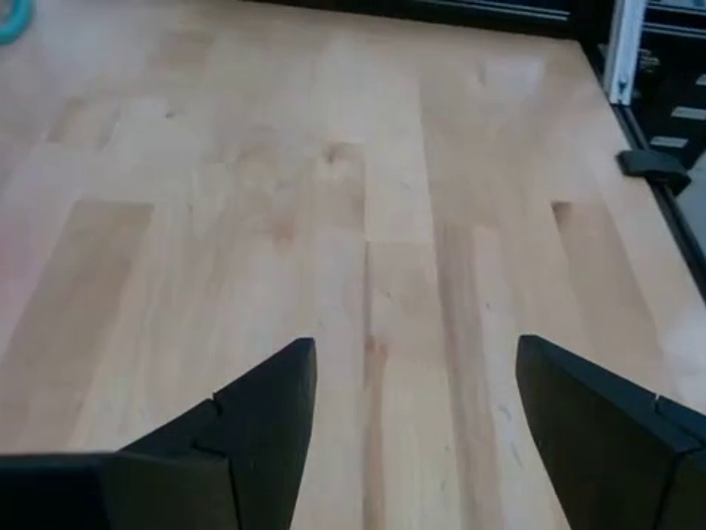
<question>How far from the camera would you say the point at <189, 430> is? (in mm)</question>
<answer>around 65 mm</answer>
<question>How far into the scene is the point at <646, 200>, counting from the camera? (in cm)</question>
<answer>around 36.6 cm</answer>
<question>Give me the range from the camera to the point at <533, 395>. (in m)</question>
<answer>around 0.095 m</answer>
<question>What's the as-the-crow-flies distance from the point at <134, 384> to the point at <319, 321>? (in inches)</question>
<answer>around 4.0 in</answer>
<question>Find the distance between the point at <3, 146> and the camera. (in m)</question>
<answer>around 0.336 m</answer>
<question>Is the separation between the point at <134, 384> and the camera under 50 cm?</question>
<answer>yes</answer>
